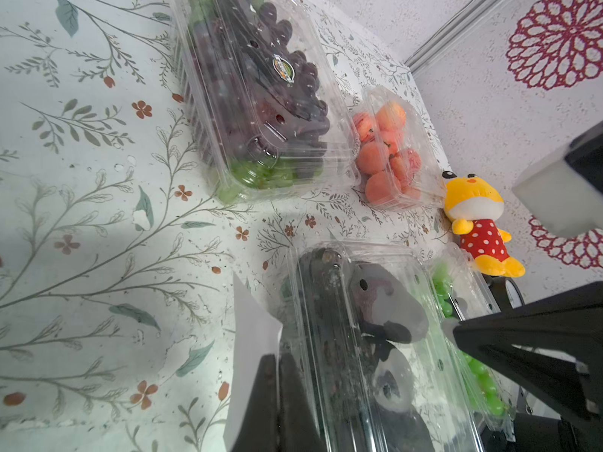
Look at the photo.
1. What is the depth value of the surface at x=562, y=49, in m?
Estimated at 0.559 m.
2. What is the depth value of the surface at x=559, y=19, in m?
Estimated at 0.560 m.
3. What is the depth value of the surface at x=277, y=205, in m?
Estimated at 0.264 m.
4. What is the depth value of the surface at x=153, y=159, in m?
Estimated at 0.198 m.
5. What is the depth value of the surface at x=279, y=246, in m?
Estimated at 0.250 m.
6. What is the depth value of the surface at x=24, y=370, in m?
Estimated at 0.123 m.
